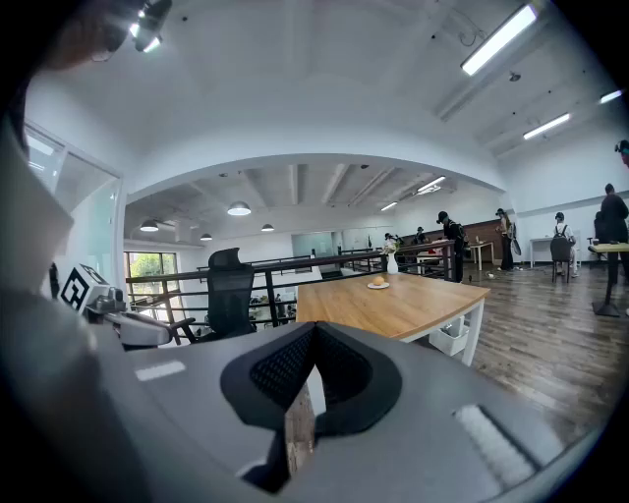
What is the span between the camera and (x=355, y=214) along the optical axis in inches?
256.82

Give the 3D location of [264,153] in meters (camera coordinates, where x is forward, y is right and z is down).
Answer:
(1.433, -0.561, -1.045)

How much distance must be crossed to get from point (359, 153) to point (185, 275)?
2.37m

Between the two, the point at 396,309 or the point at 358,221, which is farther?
the point at 358,221

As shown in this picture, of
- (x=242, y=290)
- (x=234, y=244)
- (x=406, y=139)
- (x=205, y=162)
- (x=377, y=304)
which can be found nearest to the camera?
(x=377, y=304)

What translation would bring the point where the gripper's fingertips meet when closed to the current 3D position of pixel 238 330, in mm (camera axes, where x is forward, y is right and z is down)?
(676, -466, 449)

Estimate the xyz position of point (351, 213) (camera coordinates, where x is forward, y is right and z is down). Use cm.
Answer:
(650.9, 159.9, -157.2)

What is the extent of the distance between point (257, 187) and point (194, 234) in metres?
3.90

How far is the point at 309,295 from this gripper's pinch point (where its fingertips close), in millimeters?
958

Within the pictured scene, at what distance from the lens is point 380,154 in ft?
5.23

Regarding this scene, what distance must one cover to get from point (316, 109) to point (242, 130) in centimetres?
96.5

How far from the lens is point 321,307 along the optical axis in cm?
76.7

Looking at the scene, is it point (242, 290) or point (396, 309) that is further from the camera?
point (242, 290)

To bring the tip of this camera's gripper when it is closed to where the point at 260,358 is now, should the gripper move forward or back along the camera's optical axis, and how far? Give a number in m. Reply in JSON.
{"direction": "back", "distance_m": 0.056}

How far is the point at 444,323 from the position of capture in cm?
45.2

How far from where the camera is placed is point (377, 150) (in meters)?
1.59

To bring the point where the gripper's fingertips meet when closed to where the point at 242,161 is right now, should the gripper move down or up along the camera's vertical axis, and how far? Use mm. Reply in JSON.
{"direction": "up", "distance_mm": 1037}

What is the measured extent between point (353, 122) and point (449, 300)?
2.14 meters

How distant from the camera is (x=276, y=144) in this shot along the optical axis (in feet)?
4.74

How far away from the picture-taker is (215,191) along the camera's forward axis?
4302 millimetres

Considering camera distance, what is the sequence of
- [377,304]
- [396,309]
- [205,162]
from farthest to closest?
[205,162] > [377,304] > [396,309]

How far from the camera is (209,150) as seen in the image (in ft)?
4.45

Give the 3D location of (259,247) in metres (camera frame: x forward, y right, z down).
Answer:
(6.105, -2.376, -0.062)

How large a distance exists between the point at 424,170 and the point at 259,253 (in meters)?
6.05

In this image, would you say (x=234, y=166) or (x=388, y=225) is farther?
(x=388, y=225)

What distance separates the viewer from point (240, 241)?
600.5 cm

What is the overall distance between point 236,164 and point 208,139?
555 mm
